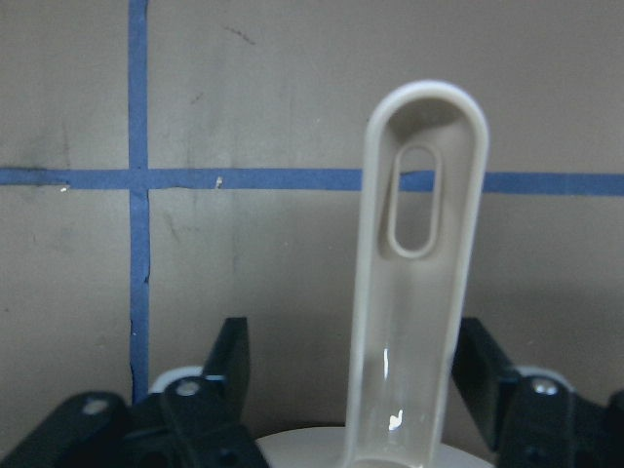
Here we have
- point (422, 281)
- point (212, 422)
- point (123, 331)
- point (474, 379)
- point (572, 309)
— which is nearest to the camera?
point (212, 422)

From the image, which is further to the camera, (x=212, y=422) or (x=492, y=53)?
(x=492, y=53)

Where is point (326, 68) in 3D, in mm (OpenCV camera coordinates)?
(5, -77, 212)

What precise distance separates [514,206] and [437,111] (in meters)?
0.072

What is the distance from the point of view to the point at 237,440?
8.6cm

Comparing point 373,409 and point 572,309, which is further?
point 572,309

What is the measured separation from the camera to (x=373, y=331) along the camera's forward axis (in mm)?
172

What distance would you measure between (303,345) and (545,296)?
0.362 feet

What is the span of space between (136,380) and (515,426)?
187 mm

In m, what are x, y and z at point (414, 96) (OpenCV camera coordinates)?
(0.032, -0.045, 0.148)

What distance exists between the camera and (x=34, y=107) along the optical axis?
231 mm

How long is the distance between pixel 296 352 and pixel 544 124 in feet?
0.499

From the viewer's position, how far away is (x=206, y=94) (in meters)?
0.219

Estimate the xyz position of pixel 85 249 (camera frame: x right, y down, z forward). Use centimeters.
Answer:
(-11.6, 0.8, 22.7)

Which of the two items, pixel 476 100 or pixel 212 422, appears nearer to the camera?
pixel 212 422

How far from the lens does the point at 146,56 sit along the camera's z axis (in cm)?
22.3

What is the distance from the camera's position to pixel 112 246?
225mm

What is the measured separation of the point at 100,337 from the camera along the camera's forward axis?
0.225 m

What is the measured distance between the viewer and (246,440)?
0.281 feet

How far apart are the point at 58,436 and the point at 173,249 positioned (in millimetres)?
136

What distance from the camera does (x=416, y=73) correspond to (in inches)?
8.11

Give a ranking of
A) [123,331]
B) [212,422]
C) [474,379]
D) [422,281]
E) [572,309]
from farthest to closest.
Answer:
[123,331] > [572,309] > [422,281] > [474,379] > [212,422]

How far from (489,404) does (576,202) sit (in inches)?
4.77
